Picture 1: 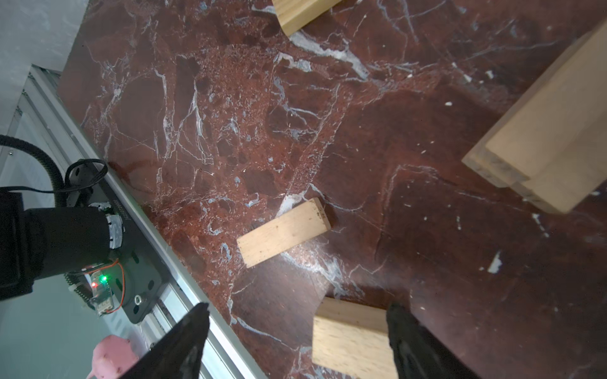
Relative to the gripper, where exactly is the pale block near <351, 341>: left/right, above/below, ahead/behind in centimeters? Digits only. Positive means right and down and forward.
(+3.5, +4.8, +1.6)
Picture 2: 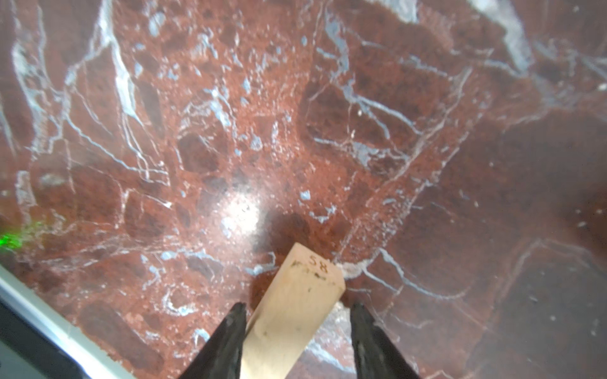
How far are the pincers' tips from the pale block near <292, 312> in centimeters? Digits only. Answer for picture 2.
1.5
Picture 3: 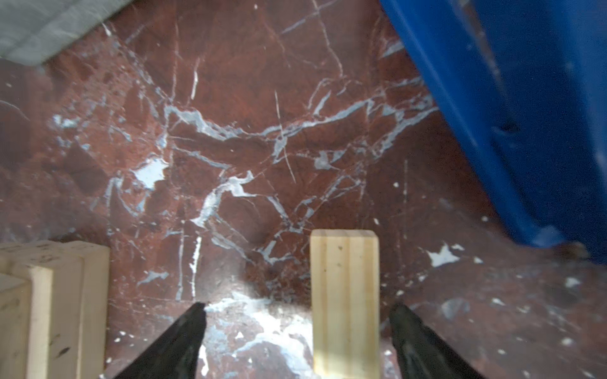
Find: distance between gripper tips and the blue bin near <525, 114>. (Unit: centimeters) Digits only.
10.7
